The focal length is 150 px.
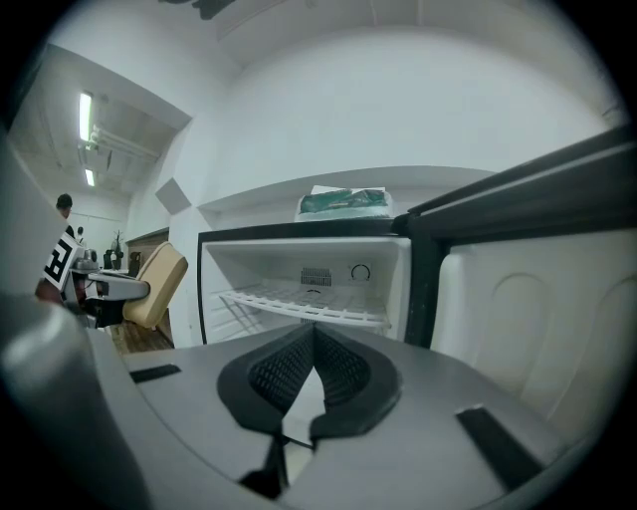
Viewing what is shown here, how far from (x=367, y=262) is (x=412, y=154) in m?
0.37

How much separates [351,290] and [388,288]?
0.17 meters

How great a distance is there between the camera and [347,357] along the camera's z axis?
0.07 m

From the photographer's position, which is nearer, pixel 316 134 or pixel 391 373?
pixel 391 373

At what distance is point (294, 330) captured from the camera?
0.312 ft

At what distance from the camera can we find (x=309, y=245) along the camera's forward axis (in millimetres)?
211

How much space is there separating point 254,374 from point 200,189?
3.501 feet

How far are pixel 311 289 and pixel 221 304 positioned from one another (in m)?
0.24

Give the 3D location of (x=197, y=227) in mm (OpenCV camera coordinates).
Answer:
(-734, -146, 766)

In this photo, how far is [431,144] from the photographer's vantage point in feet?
1.17

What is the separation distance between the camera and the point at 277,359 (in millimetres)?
64

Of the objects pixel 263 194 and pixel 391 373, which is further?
pixel 263 194

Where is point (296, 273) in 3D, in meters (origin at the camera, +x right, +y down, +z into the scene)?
(-0.064, 0.064, 0.433)

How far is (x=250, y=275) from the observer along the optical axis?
40.8 centimetres

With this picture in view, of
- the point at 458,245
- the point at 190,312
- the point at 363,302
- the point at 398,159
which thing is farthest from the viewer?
the point at 190,312

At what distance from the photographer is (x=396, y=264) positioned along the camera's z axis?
0.17 metres

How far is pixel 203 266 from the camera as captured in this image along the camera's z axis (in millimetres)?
279

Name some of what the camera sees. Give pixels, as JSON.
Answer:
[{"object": "white wire shelf", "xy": [298, 303]}]
